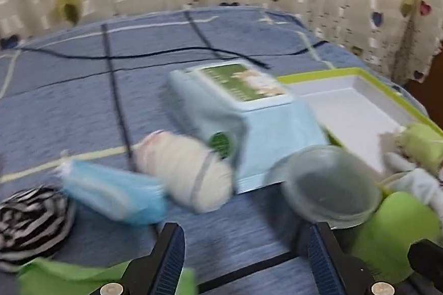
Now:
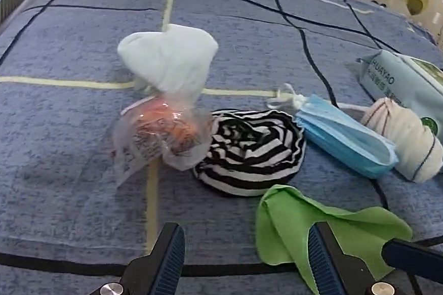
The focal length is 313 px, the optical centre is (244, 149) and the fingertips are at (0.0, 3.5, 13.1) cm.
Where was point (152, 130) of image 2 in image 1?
out of view
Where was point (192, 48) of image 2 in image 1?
out of view
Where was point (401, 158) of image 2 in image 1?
[174, 194]
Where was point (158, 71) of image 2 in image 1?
out of view
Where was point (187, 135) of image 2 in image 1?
out of view
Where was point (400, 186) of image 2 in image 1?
[192, 221]
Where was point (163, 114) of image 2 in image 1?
out of view
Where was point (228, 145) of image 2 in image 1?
[6, 230]
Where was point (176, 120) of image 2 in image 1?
out of view
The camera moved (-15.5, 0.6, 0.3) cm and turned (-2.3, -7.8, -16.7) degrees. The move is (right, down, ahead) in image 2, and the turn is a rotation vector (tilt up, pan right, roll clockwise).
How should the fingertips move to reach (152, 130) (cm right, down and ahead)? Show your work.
Match in image 1: out of view, so can't triangulate
Estimated depth: about 17.3 cm
Right of the camera: about -5.3 cm
Down from the camera: about -1.1 cm
From the fingertips = (right, down, depth) - fingertips = (-5.3, -1.1, 17.3) - (0.0, 3.5, 13.1) = (-5.3, -4.6, 4.2) cm
Between the fingers? no
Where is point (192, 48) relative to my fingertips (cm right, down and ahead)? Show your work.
Match in image 1: out of view, so can't triangulate
Estimated depth: about 20.0 cm
Right of the camera: about -3.5 cm
Down from the camera: about -6.8 cm
From the fingertips = (right, down, depth) - fingertips = (-3.5, -6.8, 20.0) - (0.0, 3.5, 13.1) = (-3.5, -10.3, 6.9) cm
Between the fingers? no
